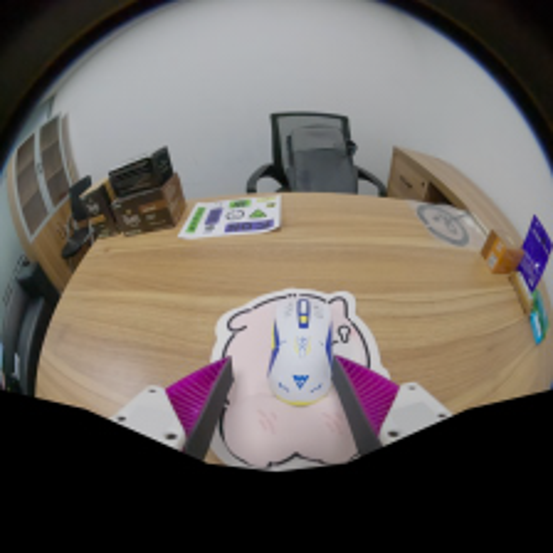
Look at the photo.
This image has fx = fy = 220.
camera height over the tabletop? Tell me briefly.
The camera is at 23.0 cm.
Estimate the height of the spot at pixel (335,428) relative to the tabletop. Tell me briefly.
It's 1.7 cm up.
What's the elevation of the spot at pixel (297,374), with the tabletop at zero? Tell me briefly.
It's 3.4 cm up.
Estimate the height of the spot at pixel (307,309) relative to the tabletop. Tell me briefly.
It's 3.7 cm up.
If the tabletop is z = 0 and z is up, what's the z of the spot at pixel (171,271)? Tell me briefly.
It's 0.0 cm up.
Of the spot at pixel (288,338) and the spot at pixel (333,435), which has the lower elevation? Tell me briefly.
The spot at pixel (333,435) is lower.
